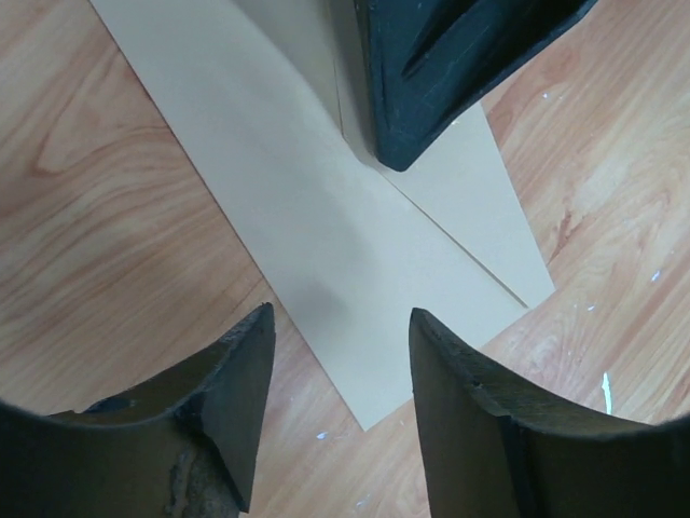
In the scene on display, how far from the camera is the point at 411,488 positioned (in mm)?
211

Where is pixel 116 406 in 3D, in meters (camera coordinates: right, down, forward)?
(-0.035, 0.023, 0.072)

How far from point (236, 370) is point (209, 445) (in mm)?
21

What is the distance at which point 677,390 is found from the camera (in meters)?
0.27

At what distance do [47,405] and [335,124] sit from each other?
0.14m

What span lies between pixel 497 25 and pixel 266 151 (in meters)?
0.08

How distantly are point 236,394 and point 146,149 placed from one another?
0.10 m

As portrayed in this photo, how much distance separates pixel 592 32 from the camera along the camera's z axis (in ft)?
0.68

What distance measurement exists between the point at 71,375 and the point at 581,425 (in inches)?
6.03

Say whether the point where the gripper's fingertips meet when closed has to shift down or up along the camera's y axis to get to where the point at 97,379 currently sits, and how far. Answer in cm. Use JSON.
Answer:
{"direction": "down", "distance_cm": 2.2}

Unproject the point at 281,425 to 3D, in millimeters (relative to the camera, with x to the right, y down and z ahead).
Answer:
(-25, 66, 183)

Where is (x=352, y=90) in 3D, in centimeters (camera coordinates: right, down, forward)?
(0.3, -6.1, 17.0)

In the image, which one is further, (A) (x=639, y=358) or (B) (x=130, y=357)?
(A) (x=639, y=358)

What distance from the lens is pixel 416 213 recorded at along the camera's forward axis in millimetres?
188

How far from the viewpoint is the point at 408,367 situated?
19.8 cm

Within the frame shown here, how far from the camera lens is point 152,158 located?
0.15 meters

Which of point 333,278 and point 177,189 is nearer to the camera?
point 177,189

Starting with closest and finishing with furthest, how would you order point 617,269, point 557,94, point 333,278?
point 333,278, point 557,94, point 617,269

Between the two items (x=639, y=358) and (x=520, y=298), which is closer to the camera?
(x=520, y=298)

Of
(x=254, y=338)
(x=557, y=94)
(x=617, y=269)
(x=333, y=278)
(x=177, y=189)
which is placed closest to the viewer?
(x=254, y=338)

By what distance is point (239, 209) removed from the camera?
163 millimetres

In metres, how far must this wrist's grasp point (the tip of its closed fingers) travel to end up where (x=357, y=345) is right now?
0.04

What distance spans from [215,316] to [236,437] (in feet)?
0.26

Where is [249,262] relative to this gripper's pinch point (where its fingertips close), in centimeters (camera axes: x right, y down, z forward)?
(-3.3, -1.8, 1.9)

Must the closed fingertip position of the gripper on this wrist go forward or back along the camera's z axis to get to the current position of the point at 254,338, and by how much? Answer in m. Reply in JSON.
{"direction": "back", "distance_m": 0.036}

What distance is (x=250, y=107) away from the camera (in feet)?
0.52

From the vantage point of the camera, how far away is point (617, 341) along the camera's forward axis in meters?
0.24
